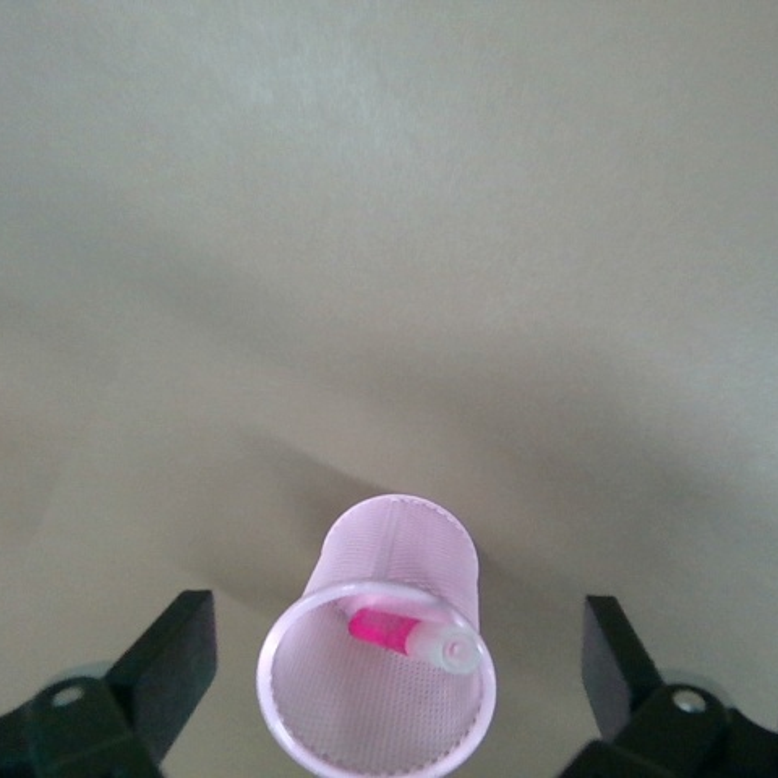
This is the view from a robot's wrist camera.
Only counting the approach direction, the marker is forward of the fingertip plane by 5.0 inches.
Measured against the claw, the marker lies left.
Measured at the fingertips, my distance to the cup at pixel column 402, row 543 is 4.0 inches.
